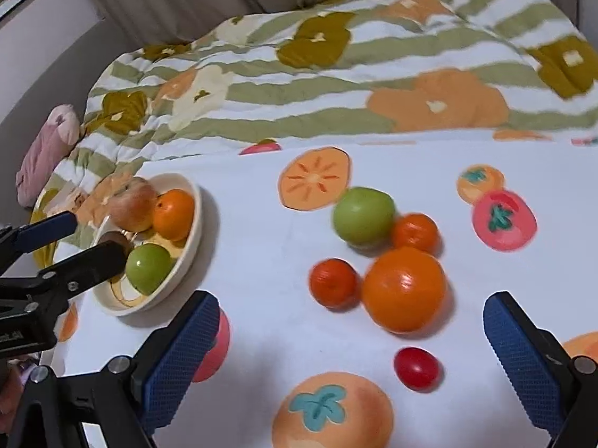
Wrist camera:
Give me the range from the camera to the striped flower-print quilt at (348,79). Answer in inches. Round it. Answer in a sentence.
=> The striped flower-print quilt at (348,79) is at a depth of 30 inches.
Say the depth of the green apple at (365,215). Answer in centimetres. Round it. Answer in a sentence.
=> From where the picture was taken, the green apple at (365,215) is about 26 centimetres away.
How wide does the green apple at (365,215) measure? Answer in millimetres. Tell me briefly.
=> Edge to edge, the green apple at (365,215) spans 51 millimetres.
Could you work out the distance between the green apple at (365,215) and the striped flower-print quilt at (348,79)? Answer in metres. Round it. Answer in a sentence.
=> The real-world distance between the green apple at (365,215) and the striped flower-print quilt at (348,79) is approximately 0.59 metres.
